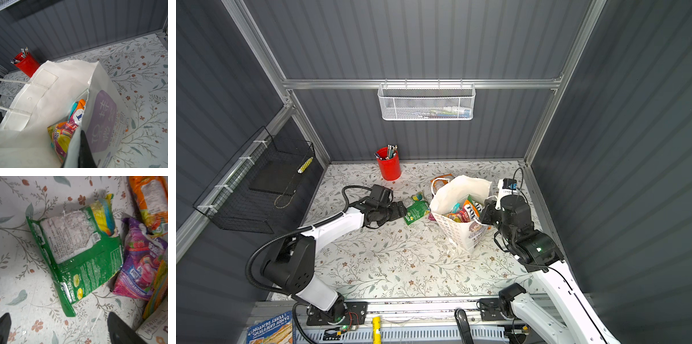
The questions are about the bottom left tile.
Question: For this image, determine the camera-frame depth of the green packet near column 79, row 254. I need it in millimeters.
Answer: around 149 millimeters

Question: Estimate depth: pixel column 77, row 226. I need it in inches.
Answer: around 5.7 inches

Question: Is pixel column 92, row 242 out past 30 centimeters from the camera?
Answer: no

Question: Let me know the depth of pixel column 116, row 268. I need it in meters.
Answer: around 0.197 meters

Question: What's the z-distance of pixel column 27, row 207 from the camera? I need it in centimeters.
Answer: around 13.3 centimeters

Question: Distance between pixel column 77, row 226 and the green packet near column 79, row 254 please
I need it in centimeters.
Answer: around 3.5 centimeters

